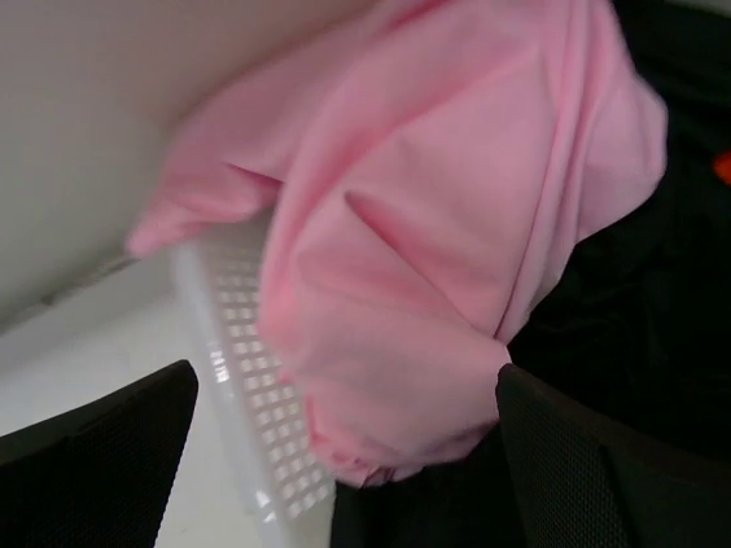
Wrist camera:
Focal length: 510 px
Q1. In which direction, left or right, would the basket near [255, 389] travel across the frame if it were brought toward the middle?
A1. right

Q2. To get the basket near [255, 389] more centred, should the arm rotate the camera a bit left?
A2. yes

